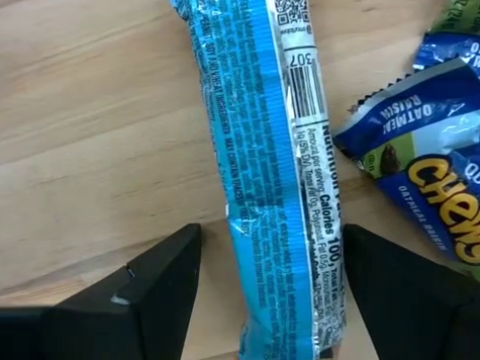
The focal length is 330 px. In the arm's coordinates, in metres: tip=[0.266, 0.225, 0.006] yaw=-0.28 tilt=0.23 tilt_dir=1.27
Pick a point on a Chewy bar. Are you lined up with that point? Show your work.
Chewy bar: at (432, 188)
Spot straight below the gripper: (272, 237)
Gap right in the image ≈ 0.039 m
Gap up in the image ≈ 0.021 m
Image right, in the arm's axes = (cos(yaw), sin(yaw)) = (cos(-0.28), sin(-0.28)) = (0.961, -0.276)
Image up, in the arm's axes = (-sin(yaw), cos(yaw)) = (0.276, 0.961)
Move = gap right × image right + gap up × image up = 0.039 × (0.961, -0.276) + 0.021 × (0.276, 0.961) = (0.043, 0.009) m
New position = tip + move = (0.266, 0.225) + (0.043, 0.009) = (0.309, 0.234) m
Length of the move = √(0.043² + 0.009²) = 0.044 m
Lined up (within 0.02 m)? 0.044 ≥ 0.02, so no
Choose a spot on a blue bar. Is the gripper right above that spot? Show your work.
Blue bar: at (269, 169)
Spot straight below the gripper: (272, 237)
Gap right in the image ≈ -0.003 m
Gap up in the image ≈ 0.025 m
Image right, in the arm's axes = (cos(yaw), sin(yaw)) = (cos(-0.28), sin(-0.28)) = (0.961, -0.276)
Image up, in the arm's axes = (-sin(yaw), cos(yaw)) = (0.276, 0.961)
Move = gap right × image right + gap up × image up = -0.003 × (0.961, -0.276) + 0.025 × (0.276, 0.961) = (0.004, 0.025) m
New position = tip + move = (0.266, 0.225) + (0.004, 0.025) = (0.270, 0.250) m
Length of the move = √(0.004² + 0.025²) = 0.025 m
Lined up (within 0.02 m)? 0.025 ≥ 0.02, so no
